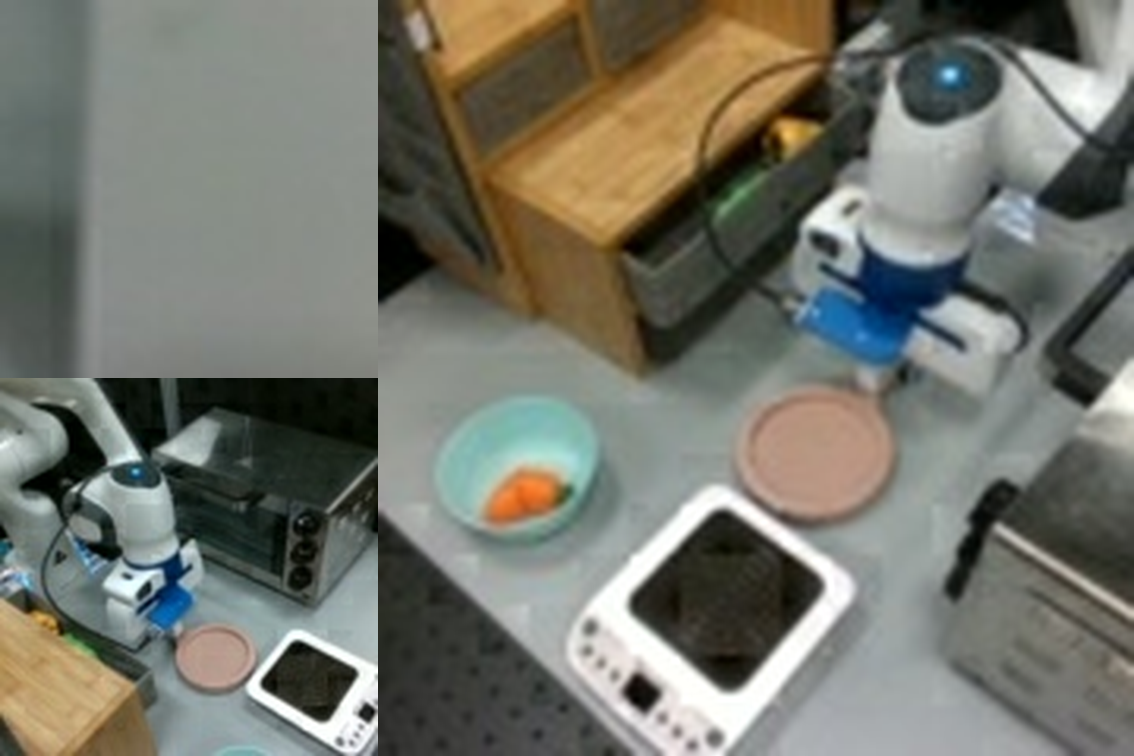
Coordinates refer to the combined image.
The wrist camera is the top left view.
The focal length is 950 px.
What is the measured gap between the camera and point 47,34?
0.074 m

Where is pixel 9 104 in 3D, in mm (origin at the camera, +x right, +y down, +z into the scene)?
(-14, -7, 75)

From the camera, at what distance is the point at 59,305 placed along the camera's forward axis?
8.1 cm

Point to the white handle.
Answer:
[305,236]

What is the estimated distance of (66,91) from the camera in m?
0.075

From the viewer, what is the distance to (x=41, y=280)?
0.080 meters

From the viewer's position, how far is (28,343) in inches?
3.22

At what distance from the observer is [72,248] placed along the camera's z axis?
0.260ft

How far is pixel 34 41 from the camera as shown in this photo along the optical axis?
0.074 meters

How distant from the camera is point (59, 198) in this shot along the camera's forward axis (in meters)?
0.078

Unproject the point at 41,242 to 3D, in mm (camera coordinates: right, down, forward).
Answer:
(-12, 4, 79)
